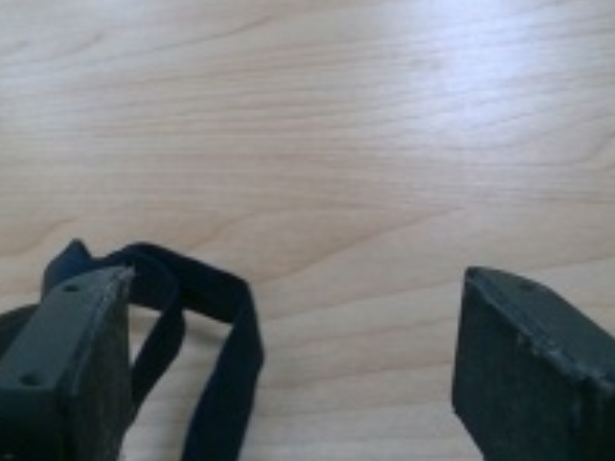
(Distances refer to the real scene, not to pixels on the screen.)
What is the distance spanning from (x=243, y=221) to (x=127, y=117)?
0.065 m

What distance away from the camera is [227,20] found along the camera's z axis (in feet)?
0.829

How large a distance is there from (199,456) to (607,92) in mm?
151

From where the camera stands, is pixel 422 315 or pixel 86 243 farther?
pixel 86 243

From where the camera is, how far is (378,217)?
0.595 feet

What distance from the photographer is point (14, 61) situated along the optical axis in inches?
10.07

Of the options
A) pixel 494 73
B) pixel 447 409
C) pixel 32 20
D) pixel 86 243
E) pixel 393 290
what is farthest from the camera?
pixel 32 20

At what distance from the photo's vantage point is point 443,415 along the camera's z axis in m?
0.144

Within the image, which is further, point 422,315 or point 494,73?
point 494,73

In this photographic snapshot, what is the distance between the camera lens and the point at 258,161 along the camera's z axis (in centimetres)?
20.1

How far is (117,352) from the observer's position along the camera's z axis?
9.2 centimetres

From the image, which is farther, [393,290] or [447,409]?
[393,290]

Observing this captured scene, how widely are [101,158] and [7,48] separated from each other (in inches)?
3.50

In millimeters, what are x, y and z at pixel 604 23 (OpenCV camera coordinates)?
(89, -62, 222)

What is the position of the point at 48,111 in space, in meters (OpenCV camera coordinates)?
(-0.090, -0.041, 0.232)

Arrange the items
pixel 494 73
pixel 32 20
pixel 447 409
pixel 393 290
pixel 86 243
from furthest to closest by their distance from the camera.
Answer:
pixel 32 20, pixel 494 73, pixel 86 243, pixel 393 290, pixel 447 409

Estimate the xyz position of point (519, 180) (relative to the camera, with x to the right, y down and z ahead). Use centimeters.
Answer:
(5.4, -1.3, 18.4)

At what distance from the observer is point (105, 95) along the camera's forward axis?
0.766 ft

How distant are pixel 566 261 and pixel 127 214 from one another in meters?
0.116

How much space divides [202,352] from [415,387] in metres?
0.050

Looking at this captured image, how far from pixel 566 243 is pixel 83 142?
146 mm

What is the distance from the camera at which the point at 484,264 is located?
16.8 centimetres

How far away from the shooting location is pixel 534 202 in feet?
0.587
